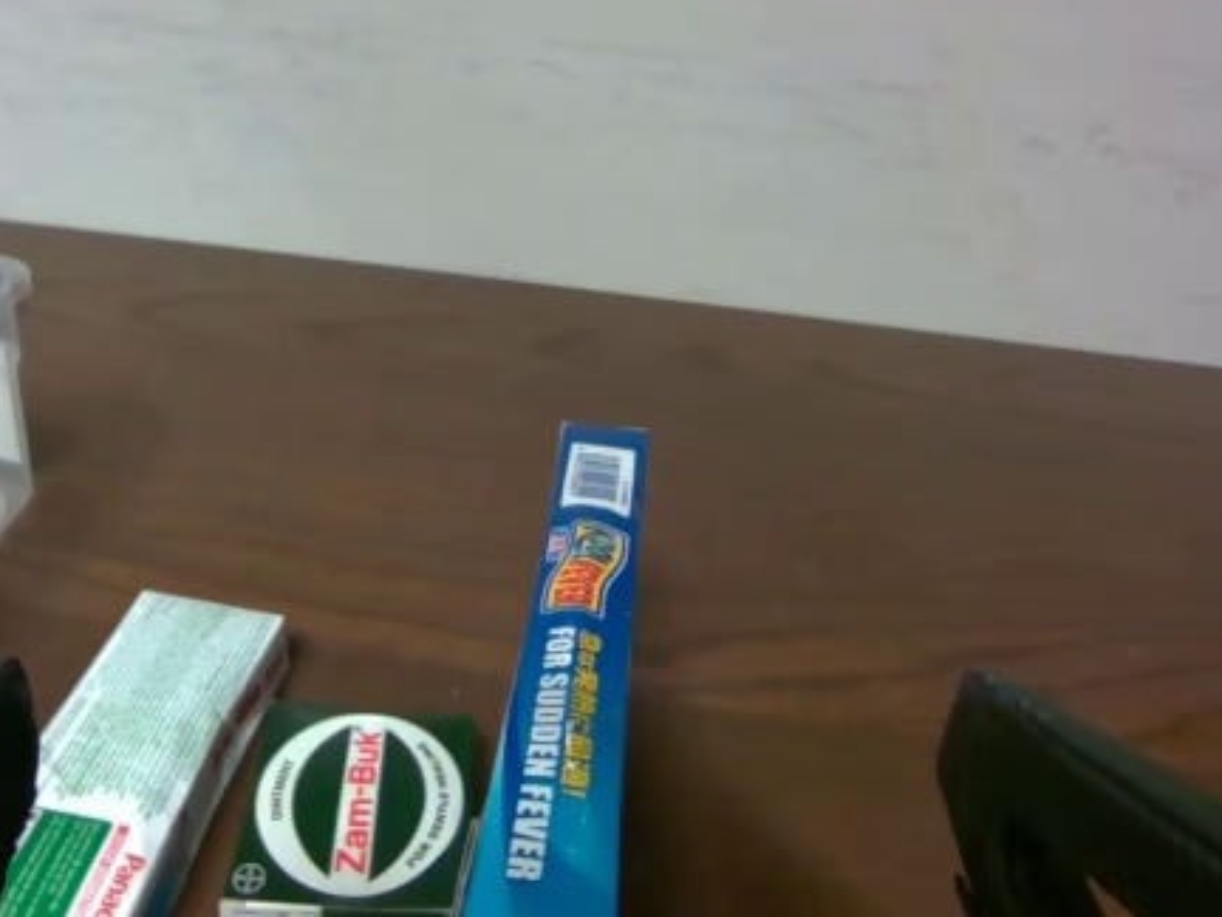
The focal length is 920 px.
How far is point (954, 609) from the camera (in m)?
0.38
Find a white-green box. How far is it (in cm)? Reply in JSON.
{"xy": [145, 765], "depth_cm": 24.9}
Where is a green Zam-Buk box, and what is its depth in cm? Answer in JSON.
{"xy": [360, 805], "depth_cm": 24.7}
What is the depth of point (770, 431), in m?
0.49
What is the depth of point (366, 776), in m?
0.26
